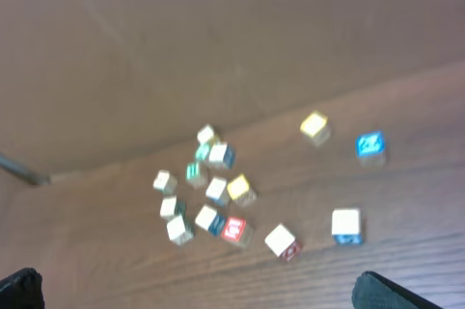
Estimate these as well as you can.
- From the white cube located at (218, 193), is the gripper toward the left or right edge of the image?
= left
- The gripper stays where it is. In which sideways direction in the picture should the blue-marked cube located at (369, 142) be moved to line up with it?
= left
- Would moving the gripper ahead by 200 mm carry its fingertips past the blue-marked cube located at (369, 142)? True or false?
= False
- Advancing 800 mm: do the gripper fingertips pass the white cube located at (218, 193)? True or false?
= True
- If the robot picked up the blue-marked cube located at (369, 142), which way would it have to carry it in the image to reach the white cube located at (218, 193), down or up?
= down
